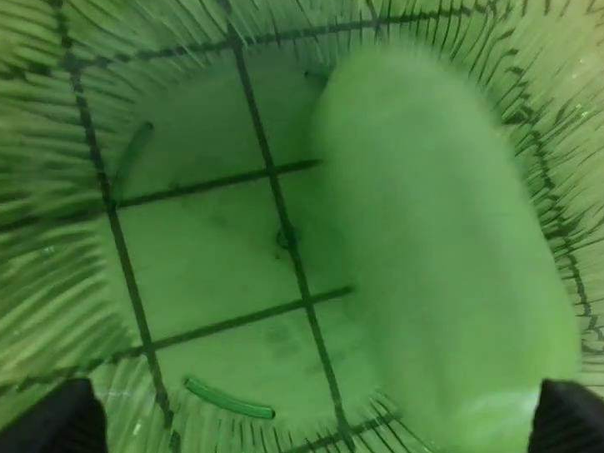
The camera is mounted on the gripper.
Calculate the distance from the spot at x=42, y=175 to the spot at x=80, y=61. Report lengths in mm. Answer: 33
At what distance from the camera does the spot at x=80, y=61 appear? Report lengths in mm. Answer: 209
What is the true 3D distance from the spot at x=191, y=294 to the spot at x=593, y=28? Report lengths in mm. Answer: 150
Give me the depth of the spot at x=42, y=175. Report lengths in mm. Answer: 203
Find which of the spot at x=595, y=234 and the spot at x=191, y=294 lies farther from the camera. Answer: spot at x=595, y=234
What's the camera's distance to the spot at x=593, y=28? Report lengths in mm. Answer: 239
